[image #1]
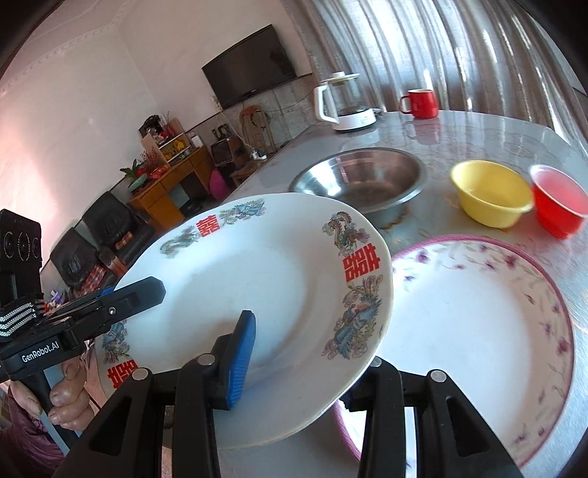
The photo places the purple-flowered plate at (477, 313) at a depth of 122 mm.
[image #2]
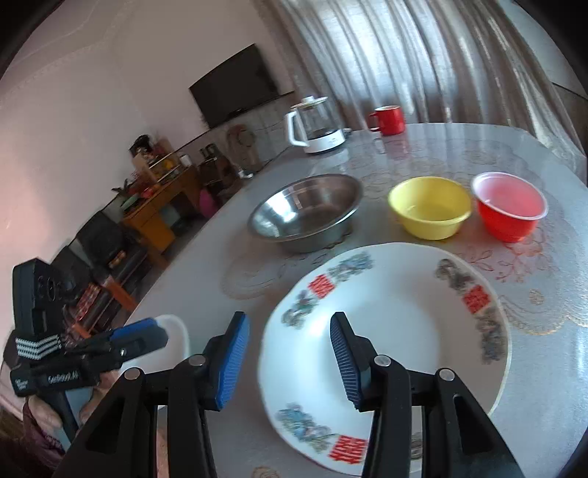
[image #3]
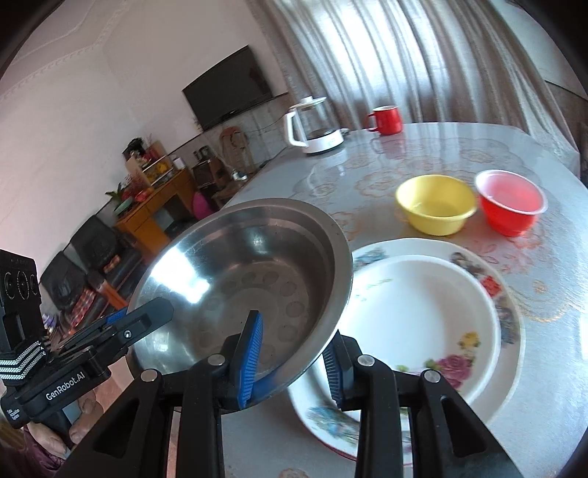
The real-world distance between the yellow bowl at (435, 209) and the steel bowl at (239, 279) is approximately 277 mm.
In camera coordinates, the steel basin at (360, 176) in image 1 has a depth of 290 mm.
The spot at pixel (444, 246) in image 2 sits 227 mm from the camera.
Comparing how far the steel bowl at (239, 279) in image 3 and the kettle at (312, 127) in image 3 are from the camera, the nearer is the steel bowl.
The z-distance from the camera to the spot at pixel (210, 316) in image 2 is 299 mm.
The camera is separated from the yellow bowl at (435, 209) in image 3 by 269 mm.
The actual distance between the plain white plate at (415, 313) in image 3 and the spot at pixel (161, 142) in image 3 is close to 3381 mm.
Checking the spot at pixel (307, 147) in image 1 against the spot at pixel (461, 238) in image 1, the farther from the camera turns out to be the spot at pixel (307, 147) in image 1.
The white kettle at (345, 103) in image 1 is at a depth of 501 mm.
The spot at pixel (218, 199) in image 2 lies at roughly 2567 mm from the camera.
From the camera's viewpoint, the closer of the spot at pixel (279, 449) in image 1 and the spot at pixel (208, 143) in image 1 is the spot at pixel (279, 449) in image 1.
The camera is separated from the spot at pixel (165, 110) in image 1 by 2302 mm.
